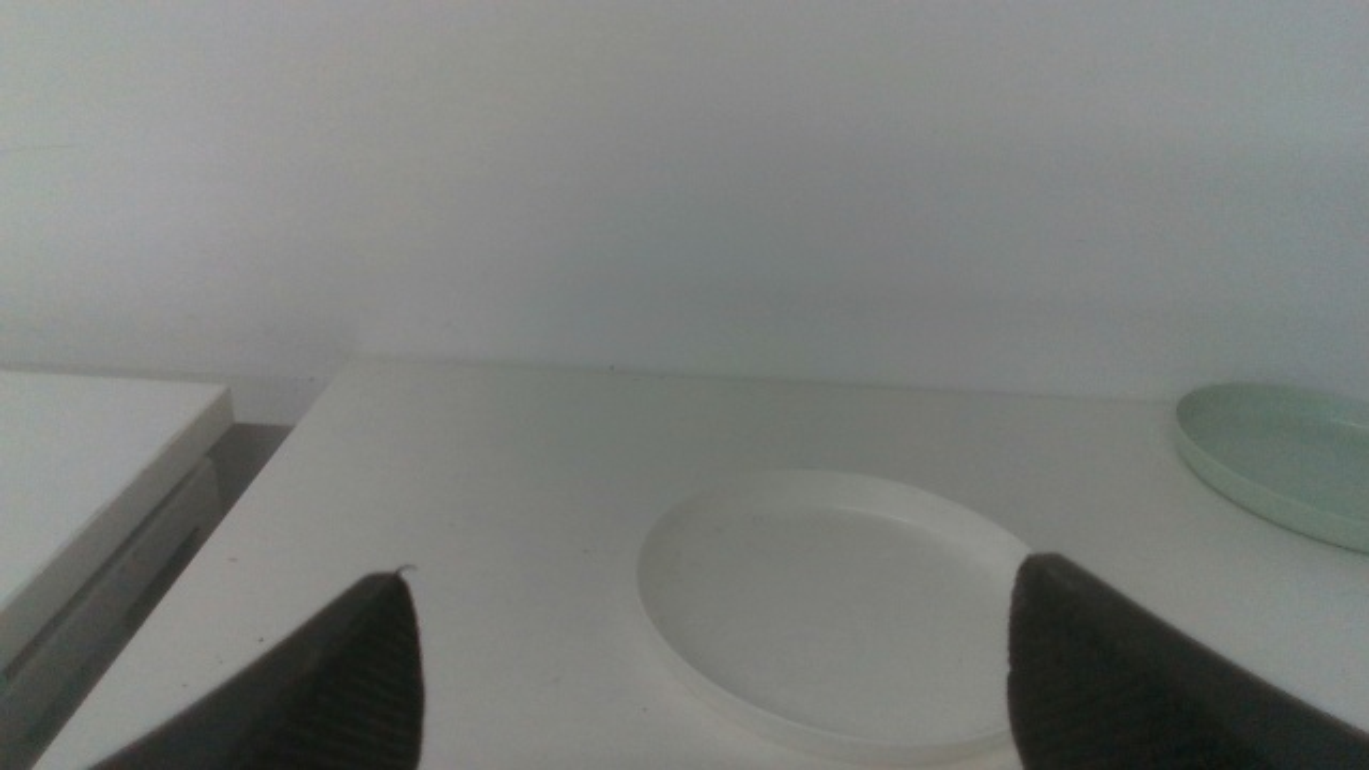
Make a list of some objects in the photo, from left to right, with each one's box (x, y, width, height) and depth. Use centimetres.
white plate: [637, 471, 392, 295], 42.9 cm
light green plate: [1176, 383, 193, 169], 60.1 cm

